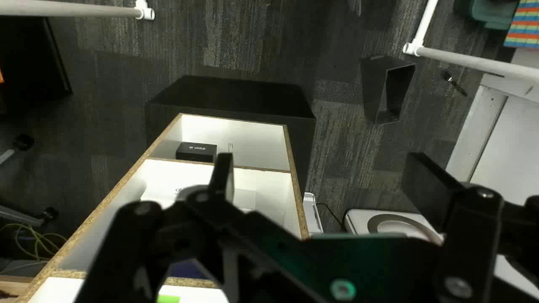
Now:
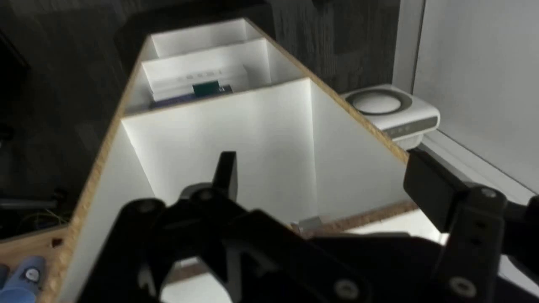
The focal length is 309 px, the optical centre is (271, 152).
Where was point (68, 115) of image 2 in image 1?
[87, 144]
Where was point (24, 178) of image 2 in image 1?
[23, 187]
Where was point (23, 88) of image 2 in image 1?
[57, 107]
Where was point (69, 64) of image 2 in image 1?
[107, 100]
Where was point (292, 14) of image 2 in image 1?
[341, 118]
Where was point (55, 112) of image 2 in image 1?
[76, 138]
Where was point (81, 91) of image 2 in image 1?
[108, 127]
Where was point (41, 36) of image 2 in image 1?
[91, 69]
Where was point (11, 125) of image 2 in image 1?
[33, 136]
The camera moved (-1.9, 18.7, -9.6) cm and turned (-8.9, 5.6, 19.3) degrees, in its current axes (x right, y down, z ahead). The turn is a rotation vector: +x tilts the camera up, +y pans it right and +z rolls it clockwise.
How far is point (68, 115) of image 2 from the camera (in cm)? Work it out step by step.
Match in image 1: (87, 144)
Lens distortion: small
Without the rotation = (87, 144) rotated by (8.9, -5.6, -19.3) degrees = (44, 165)
Shift in y = 165 - 115 = 50 px
Pixels from centre = 165 - 152 = 13 px
Depth = (focal length * move down - pixels from centre * move ahead) / shift = (309 * 18.7 - 13 * (-9.6)) / 50 = (5778.3 - (-124.8)) / 50 = 5903.1 / 50 = 118.1 cm
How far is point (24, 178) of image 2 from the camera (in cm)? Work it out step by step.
Match in image 1: (23, 187)
Lens distortion: small
Without the rotation = (23, 187) rotated by (8.9, -5.6, -19.3) degrees = (-3, 230)
Shift in y = 230 - 178 = 52 px
Pixels from centre = 230 - 152 = 78 px
Depth = (focal length * move down - pixels from centre * move ahead) / shift = (309 * 18.7 - 78 * (-9.6)) / 52 = (5778.3 - (-748.8)) / 52 = 6527.1 / 52 = 125.5 cm
